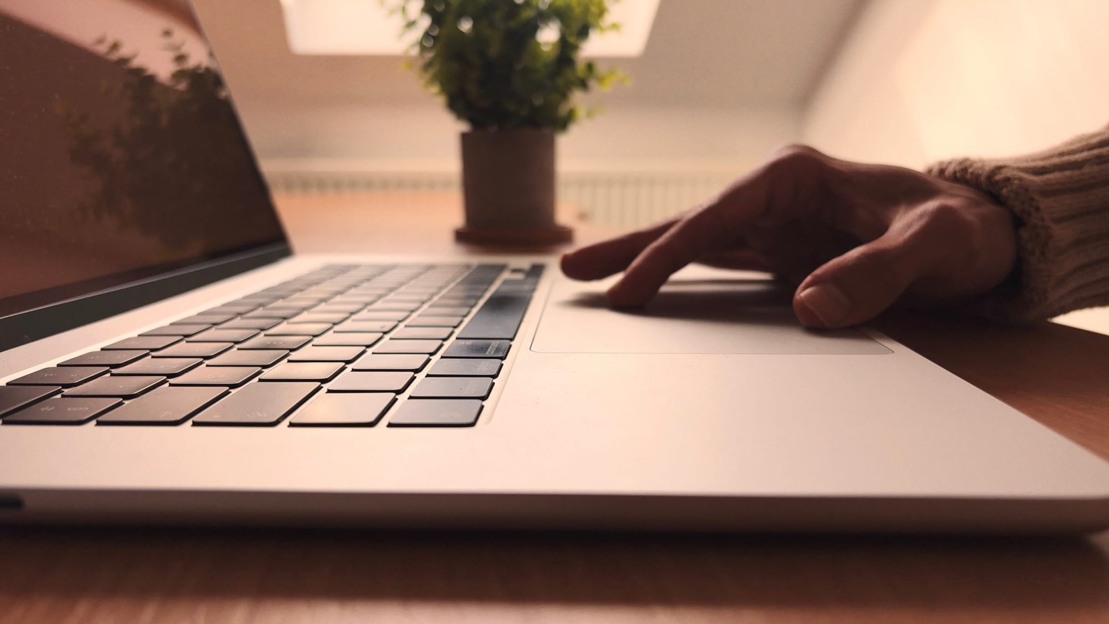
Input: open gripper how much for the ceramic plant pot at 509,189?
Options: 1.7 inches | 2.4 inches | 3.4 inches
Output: 2.4 inches
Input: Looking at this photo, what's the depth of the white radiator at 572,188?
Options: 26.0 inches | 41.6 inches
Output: 41.6 inches
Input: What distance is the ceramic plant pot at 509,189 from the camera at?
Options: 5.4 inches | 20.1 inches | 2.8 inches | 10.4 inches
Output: 20.1 inches
